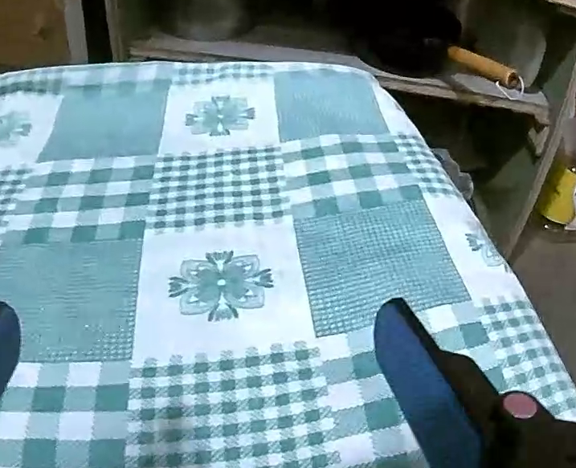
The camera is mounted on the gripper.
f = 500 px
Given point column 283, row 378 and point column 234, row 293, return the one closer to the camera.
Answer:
Point column 283, row 378.
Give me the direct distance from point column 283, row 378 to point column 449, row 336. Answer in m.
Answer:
0.079 m.
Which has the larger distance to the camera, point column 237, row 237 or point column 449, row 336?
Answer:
Point column 237, row 237.
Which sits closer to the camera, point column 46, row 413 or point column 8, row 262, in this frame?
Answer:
Point column 46, row 413.
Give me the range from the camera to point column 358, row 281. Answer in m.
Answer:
0.243 m.
